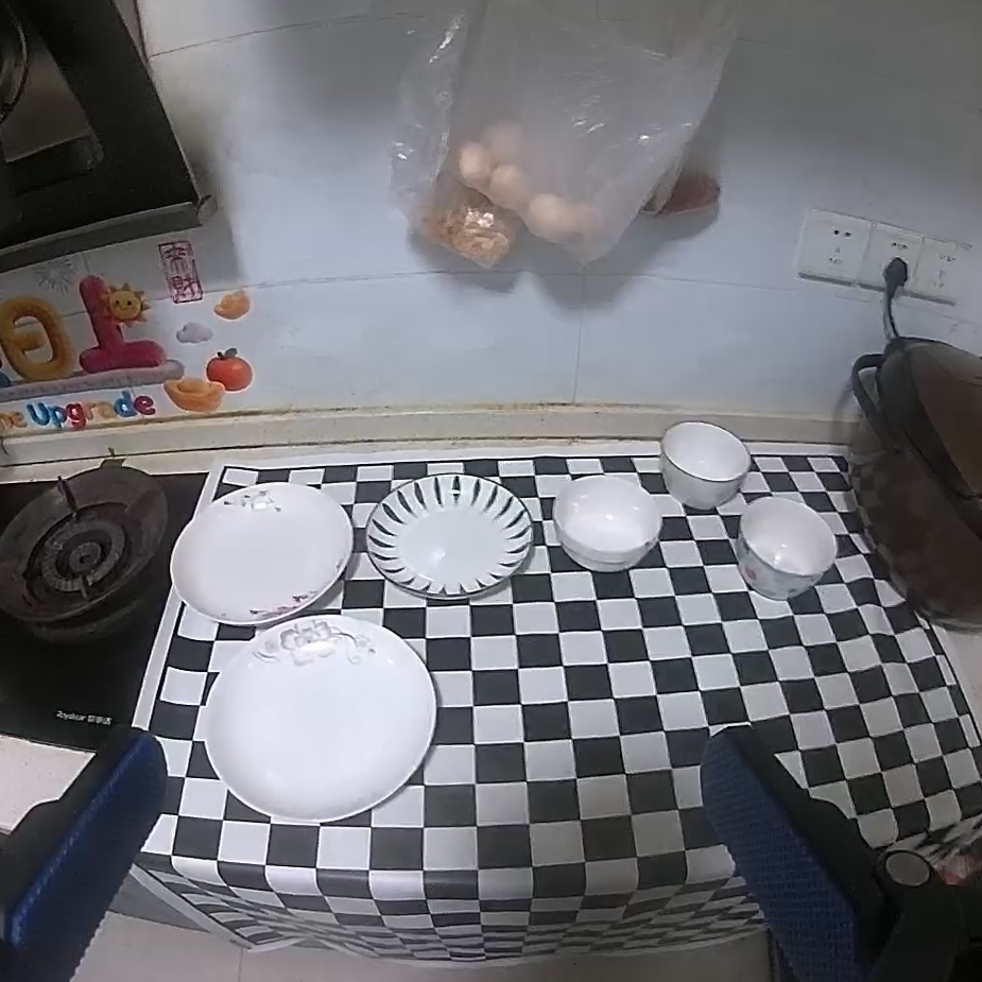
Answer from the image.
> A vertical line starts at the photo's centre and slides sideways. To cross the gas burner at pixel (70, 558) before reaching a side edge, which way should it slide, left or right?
left
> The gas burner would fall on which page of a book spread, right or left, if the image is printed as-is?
left
